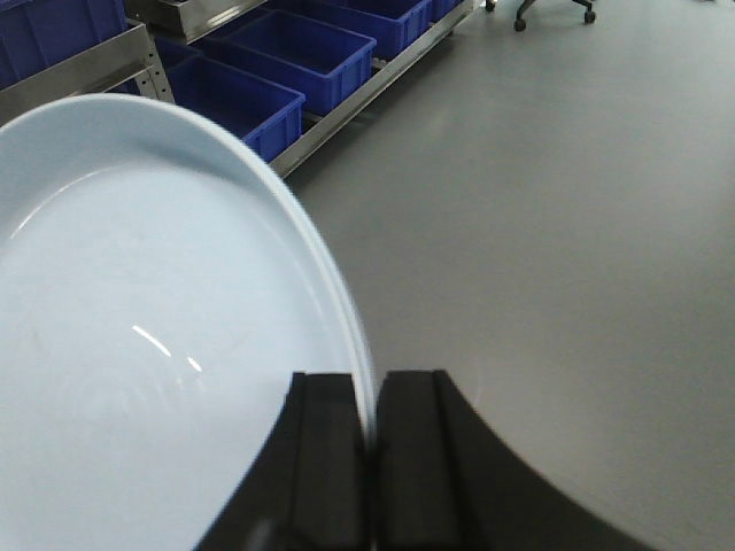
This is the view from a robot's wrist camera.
[request] How far is the pale blue glossy plate seen at 151,346 from me, looking through this camera? Report lengths in feet.
[reply] 0.6
[request] Along the viewing direction, how far away is pixel 647,276? Report lengths in feet.
[reply] 5.2
[request] Is pixel 204,450 more distant from the camera than 1 ft?
[reply] No.
[request] Is pixel 520,214 located more distant from the camera compared to pixel 285,247?
[reply] Yes.
